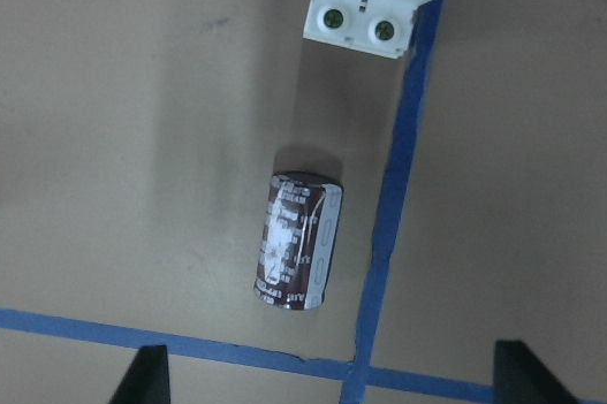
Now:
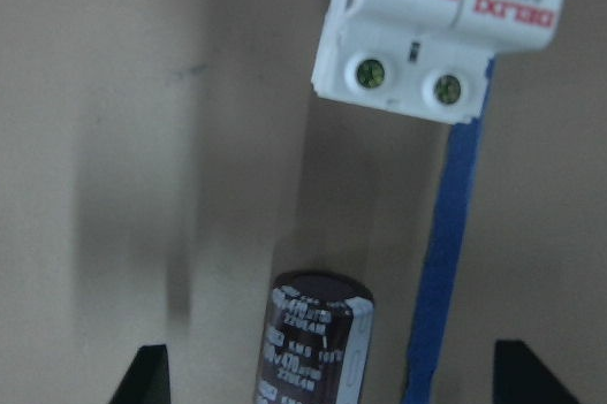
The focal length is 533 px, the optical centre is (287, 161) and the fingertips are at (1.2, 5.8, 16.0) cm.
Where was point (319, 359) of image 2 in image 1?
[301, 221]
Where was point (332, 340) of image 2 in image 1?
[310, 208]
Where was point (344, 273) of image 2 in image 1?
[326, 174]
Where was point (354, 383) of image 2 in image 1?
[326, 244]
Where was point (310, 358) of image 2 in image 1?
[295, 221]
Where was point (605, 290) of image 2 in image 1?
[520, 195]
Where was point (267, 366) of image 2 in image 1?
[267, 230]
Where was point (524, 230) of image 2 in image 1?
[459, 148]
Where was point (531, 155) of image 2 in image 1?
[465, 92]
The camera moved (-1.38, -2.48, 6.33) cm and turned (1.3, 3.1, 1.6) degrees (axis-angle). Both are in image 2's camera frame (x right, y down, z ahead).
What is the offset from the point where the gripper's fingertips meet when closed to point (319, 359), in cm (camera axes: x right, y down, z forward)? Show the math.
In image 1: (301, 221)
Lens distortion: small
With the camera's turn undone = (301, 221) rotated by (-1.3, -3.1, -1.6) degrees = (274, 233)
Parallax in y = 233 − 359 = -126 px
Pixels from centre = 233 − 161 = 72 px
Depth = (focal length × move down − pixels from centre × move ahead) ÷ parallax = (533 × (-2.48) − 72 × 6.33) ÷ (-126) = (-1321.84 − 455.76) ÷ (-126) = -1777.6 ÷ (-126) = 14.1 cm
Right of the camera = (x − centre x) × depth ÷ focal length = (319 − 287) × 14.1 ÷ 533 = 0.8 cm
Down from the camera = (y − centre y) × depth ÷ focal length = (359 − 161) × 14.1 ÷ 533 = 5.2 cm
From the fingertips = (right, down, depth) − fingertips = (0.8, 5.2, 14.1) − (1.2, 5.8, 16.0) = (-0.4, -0.6, -1.9) cm
Is that point where the fingertips would close? yes
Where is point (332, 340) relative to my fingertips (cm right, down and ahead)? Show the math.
In image 1: (310, 208)
Lens distortion: small
With the camera's turn undone = (310, 208) rotated by (-1.3, -3.1, -1.6) degrees = (283, 220)
Parallax in y = 220 − 340 = -120 px
Pixels from centre = 220 − 161 = 59 px
Depth = (focal length × move down − pixels from centre × move ahead) ÷ parallax = (533 × (-2.48) − 59 × 6.33) ÷ (-120) = (-1321.84 − 373.47) ÷ (-120) = -1695.31 ÷ (-120) = 14.1 cm
Right of the camera = (x − centre x) × depth ÷ focal length = (332 − 287) × 14.1 ÷ 533 = 1.2 cm
Down from the camera = (y − centre y) × depth ÷ focal length = (340 − 161) × 14.1 ÷ 533 = 4.7 cm
From the fingertips = (right, down, depth) − fingertips = (1.2, 4.7, 14.1) − (1.2, 5.8, 16.0) = (0.0, -1.1, -1.9) cm
Is that point where the fingertips would close? maybe
